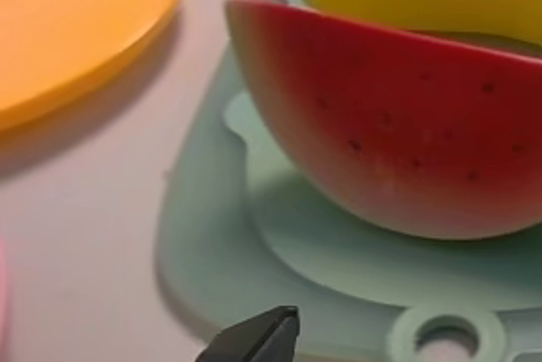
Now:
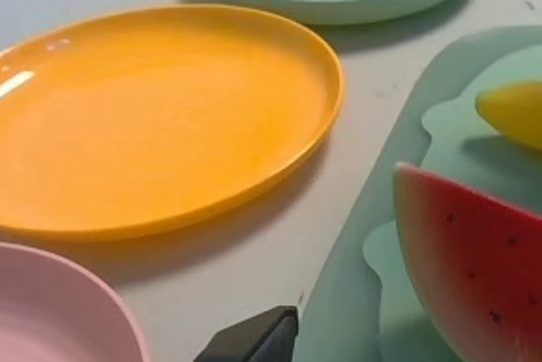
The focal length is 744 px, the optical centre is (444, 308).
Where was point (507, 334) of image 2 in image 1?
[369, 161]
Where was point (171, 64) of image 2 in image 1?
out of view
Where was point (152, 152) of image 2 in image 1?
out of view
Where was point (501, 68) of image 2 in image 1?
out of view
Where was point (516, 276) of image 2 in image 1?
[367, 95]
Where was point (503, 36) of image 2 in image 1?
out of view
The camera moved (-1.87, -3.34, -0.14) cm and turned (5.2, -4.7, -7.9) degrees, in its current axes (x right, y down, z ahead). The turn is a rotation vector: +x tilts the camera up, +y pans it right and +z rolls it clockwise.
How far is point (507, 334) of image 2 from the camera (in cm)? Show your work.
In image 1: (369, 161)
Lens distortion: small
With the camera's turn undone = (369, 161) rotated by (-5.2, 4.7, 7.9) degrees = (447, 226)
Shift in y = 226 − 334 = -108 px
Pixels from centre = 226 − 308 = -82 px
Depth = (focal length × move down − pixels from centre × move ahead) ÷ shift = (744 × (-3.34) − (-82) × (-0.14)) ÷ (-108) = (-2484.96 − 11.48) ÷ (-108) = -2496.44 ÷ (-108) = 23.1 cm
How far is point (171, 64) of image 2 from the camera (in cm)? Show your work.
In image 1: out of view, so can't triangulate
Estimated depth ≈ 40.7 cm
